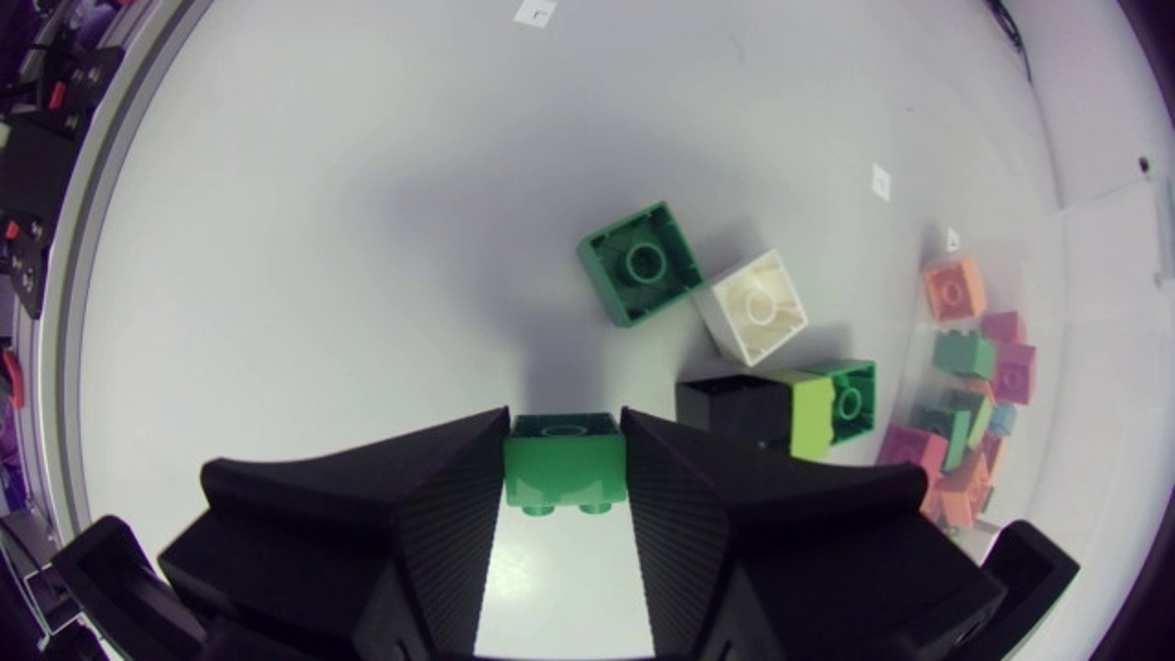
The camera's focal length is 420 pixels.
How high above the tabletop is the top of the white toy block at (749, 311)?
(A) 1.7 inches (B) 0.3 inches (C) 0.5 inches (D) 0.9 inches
D
